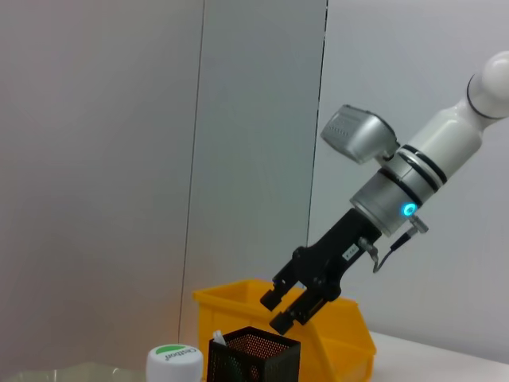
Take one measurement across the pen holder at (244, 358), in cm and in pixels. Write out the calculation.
Physical size ≈ 9.6 cm
Opposite edges: (209, 354), (299, 354)
Size in the image = 299 - 209 = 90 px
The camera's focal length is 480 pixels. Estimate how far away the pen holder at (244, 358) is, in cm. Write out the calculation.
Depth = focal length × physical size / size in the image = 480 × 9.6 / 90 = 51.2 cm
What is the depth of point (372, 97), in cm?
100.3
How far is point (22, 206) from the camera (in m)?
0.506
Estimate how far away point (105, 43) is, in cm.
57.1
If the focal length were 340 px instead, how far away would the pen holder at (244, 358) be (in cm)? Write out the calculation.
Depth = focal length × physical size / size in the image = 340 × 9.6 / 90 = 36.3 cm
